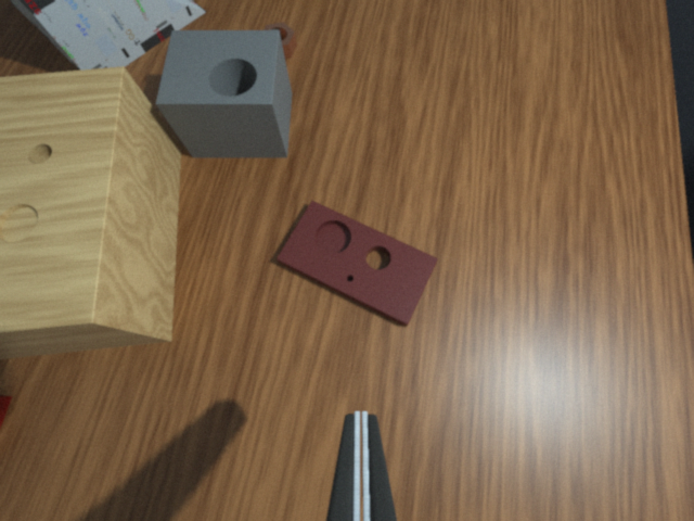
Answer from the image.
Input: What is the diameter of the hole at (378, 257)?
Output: 0.017 m
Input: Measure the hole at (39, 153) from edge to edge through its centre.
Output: 0.013 m
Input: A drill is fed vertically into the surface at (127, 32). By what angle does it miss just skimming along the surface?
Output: 0 degrees
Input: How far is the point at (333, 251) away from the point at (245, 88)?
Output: 0.134 m
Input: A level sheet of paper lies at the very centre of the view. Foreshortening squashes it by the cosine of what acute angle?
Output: 19 degrees
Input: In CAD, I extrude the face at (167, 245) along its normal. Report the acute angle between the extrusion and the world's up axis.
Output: 90 degrees
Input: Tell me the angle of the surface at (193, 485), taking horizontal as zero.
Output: 0 degrees
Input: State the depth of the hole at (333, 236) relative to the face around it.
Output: 0.007 m
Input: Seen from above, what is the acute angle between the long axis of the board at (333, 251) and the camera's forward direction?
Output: 61 degrees
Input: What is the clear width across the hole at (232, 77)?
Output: 0.031 m
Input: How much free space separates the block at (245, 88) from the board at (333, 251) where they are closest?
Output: 0.046 m
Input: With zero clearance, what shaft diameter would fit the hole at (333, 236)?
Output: 0.025 m
